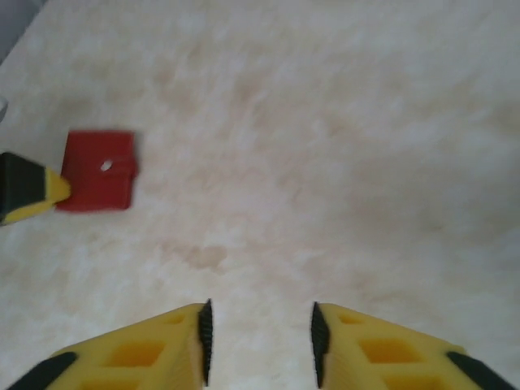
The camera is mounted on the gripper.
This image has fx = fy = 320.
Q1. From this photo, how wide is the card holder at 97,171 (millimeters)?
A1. 88 millimeters.

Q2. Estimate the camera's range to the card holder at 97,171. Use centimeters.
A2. 37.8 centimeters.

